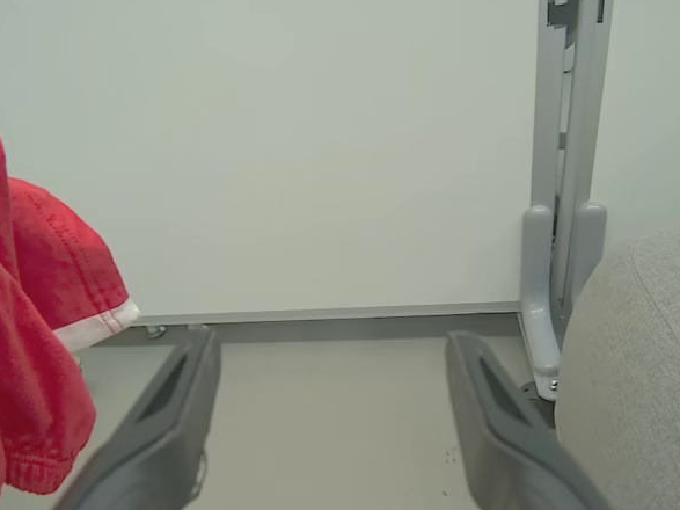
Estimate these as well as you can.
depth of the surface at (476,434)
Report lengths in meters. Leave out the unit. 0.089
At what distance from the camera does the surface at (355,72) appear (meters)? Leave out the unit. 0.760
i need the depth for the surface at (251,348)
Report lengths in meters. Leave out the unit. 1.002
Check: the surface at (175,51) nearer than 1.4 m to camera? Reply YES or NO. YES
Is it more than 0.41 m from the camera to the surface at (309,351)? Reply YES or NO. YES
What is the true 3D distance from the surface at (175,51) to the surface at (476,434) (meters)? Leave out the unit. 0.784
